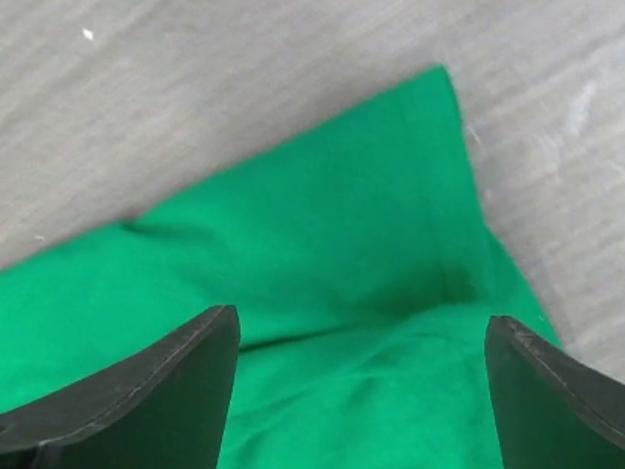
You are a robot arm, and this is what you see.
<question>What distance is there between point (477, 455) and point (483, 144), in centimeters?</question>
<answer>13 centimeters.</answer>
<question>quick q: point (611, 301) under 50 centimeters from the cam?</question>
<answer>Yes.</answer>
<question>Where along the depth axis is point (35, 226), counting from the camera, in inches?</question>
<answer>11 inches.</answer>
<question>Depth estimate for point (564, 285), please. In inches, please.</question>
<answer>9 inches.</answer>
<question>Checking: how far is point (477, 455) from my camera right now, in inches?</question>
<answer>10 inches.</answer>
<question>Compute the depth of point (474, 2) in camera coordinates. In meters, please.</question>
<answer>0.22 meters.</answer>
